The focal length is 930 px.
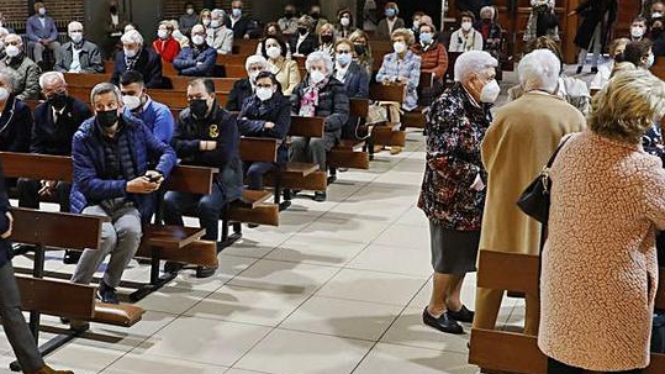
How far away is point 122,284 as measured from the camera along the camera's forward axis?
19.4 feet

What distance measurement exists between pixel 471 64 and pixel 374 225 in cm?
277

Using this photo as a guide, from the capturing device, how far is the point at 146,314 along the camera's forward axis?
5476 millimetres

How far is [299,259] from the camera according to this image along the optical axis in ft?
21.5

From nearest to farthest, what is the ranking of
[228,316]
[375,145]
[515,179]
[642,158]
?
[642,158], [515,179], [228,316], [375,145]

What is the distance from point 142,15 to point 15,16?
2.51 meters

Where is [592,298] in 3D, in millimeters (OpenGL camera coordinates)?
(937, -402, -3438)

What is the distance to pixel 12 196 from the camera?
7489mm

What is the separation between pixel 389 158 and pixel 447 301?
4.81 metres

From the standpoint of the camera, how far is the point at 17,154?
6.11 metres

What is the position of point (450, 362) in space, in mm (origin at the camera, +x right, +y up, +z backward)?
(610, -914, -4890)

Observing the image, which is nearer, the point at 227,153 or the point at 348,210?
the point at 227,153

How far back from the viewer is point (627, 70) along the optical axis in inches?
135

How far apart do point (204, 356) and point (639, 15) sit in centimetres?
1230

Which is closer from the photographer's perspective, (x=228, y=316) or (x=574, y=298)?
(x=574, y=298)

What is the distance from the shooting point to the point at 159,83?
1044cm

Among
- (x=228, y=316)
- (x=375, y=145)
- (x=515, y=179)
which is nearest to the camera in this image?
(x=515, y=179)

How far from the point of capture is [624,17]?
57.0 ft

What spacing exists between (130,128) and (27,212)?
100 cm

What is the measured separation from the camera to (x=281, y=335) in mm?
5200

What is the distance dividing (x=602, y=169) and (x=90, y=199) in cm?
323

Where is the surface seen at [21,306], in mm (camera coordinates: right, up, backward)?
(-1574, -606, -4574)

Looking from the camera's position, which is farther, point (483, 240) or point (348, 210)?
point (348, 210)
